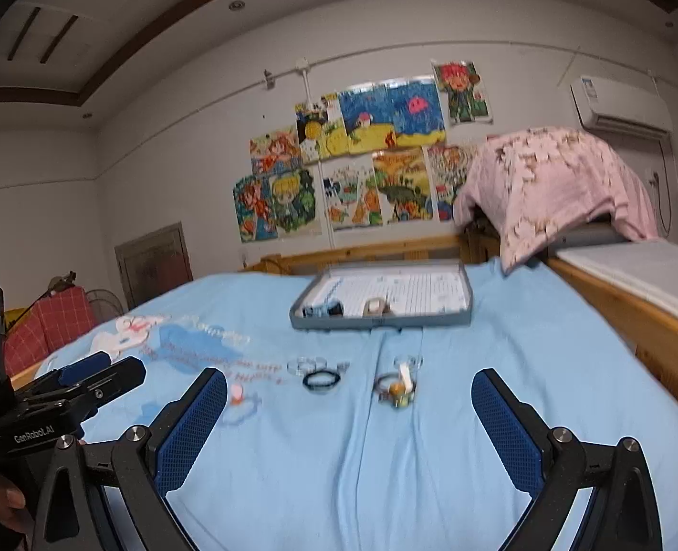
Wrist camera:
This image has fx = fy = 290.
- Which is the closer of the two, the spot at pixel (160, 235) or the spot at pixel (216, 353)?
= spot at pixel (216, 353)
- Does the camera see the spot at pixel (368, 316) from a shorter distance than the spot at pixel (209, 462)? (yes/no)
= No.
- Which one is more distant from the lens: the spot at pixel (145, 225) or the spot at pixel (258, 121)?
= spot at pixel (145, 225)
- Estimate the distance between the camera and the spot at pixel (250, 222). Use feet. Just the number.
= 5.3
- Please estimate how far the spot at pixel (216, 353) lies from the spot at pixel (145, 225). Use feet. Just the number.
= 6.2
